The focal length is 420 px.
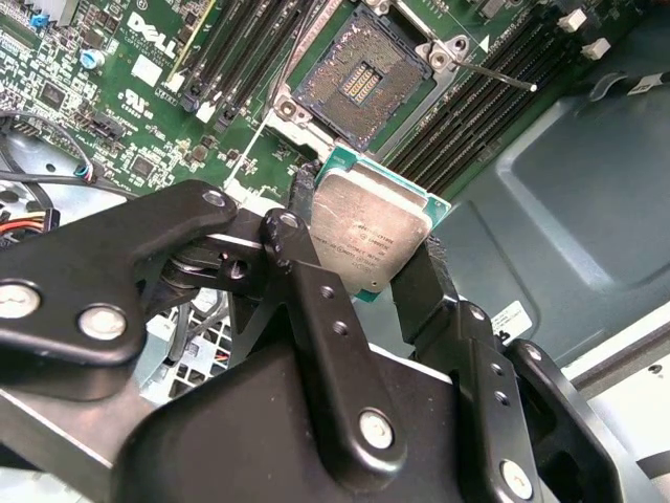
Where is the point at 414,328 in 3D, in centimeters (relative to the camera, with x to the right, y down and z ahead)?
(2.5, 2.4, 12.7)

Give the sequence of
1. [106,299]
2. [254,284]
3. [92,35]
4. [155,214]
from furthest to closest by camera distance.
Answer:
[92,35] → [254,284] → [155,214] → [106,299]

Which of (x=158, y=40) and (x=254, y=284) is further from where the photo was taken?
(x=158, y=40)

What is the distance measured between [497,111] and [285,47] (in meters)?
0.122

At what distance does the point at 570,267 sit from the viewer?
6.55 inches

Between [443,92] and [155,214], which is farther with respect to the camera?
[443,92]

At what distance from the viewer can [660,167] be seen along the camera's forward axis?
16.2 cm

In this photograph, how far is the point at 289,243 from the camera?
0.347ft

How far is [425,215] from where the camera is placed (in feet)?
0.463

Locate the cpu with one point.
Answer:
(369, 224)

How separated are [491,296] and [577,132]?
0.099m

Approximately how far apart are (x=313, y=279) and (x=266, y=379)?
0.088ft

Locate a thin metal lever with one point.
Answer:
(497, 77)

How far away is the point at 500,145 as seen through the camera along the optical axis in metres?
0.244

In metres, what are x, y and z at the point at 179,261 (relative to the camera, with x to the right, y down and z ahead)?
(-0.038, 0.003, 0.103)

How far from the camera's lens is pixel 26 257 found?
0.066m

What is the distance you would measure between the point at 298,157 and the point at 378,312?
109 mm

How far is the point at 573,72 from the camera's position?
8.73 inches

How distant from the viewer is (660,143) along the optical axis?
0.550 ft
